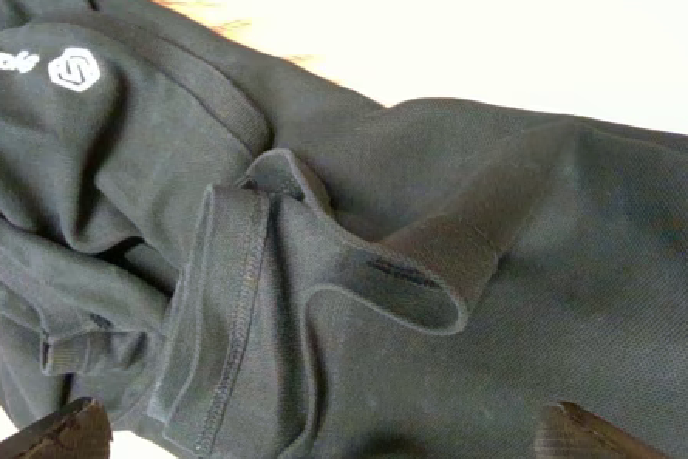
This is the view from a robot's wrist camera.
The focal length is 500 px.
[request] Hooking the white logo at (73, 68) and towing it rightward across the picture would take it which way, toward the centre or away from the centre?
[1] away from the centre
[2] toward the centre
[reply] 2
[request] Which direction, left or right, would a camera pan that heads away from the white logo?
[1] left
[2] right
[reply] 2
